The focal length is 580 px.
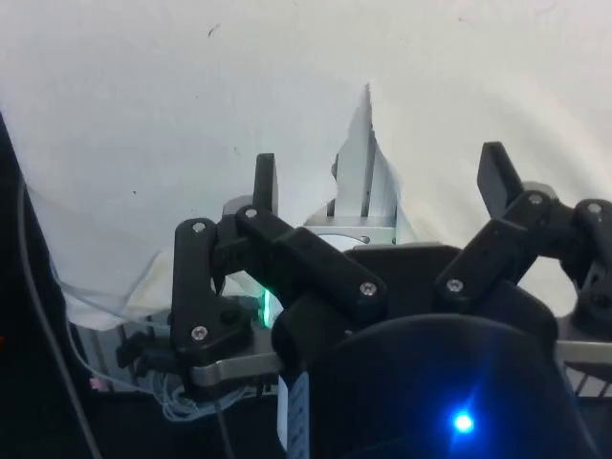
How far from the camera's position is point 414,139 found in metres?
0.618

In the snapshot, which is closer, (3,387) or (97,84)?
(97,84)

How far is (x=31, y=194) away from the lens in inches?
26.14

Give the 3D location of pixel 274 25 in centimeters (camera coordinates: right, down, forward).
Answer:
(-3.1, -19.9, 54.1)

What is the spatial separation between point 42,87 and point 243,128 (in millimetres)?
200

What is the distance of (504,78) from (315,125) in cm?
19.2

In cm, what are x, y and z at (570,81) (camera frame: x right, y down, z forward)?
(25.8, -15.6, 57.7)

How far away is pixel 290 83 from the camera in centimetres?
57.8

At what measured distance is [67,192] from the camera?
662mm

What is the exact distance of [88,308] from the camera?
77.5cm

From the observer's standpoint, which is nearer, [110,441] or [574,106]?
[574,106]

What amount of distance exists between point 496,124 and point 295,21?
0.232 metres

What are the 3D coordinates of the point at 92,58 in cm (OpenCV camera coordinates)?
(-20.7, -17.4, 56.2)

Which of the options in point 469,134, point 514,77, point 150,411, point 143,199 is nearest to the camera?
point 514,77

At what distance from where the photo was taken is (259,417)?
905 millimetres

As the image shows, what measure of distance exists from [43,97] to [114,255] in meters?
0.214

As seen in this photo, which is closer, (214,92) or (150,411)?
(214,92)

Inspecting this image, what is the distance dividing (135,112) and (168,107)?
0.035 m

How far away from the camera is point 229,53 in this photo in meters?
0.558

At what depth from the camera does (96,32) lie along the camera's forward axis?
1.792 ft

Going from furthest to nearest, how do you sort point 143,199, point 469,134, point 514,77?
point 143,199 → point 469,134 → point 514,77

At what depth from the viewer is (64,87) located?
58.1 cm

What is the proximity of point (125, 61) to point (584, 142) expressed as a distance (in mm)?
475
